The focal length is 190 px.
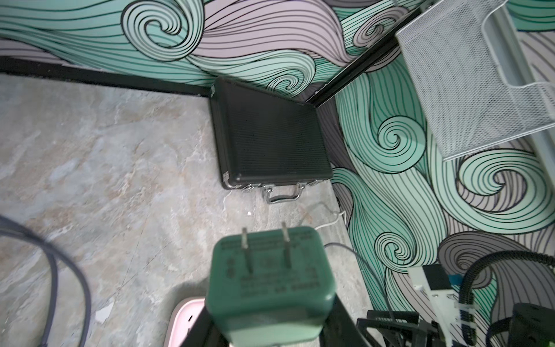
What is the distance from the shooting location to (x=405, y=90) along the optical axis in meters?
0.491

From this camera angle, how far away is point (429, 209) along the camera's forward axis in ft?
1.610

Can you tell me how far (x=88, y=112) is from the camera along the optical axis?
0.293m

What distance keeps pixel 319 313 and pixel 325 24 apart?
0.489 metres

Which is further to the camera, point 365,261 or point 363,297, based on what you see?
point 365,261

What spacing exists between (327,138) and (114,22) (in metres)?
0.574

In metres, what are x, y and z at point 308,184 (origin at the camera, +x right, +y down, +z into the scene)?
(0.090, 0.017, 0.507)

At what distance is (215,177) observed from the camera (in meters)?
0.384

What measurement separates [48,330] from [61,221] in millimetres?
113

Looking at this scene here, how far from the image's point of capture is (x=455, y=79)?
1.200 ft

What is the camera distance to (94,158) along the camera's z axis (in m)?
0.283

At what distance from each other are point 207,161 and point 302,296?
357mm

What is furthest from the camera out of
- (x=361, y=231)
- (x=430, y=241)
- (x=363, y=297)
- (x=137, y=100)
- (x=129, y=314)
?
(x=361, y=231)

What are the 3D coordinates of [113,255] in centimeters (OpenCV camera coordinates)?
(-21.9, 10.0, 26.5)

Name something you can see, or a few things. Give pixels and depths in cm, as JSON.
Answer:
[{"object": "green charger", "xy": [267, 279], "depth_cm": 6.4}]

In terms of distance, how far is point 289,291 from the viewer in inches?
2.46

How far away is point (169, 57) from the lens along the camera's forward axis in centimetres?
35.8

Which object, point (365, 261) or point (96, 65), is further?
point (365, 261)
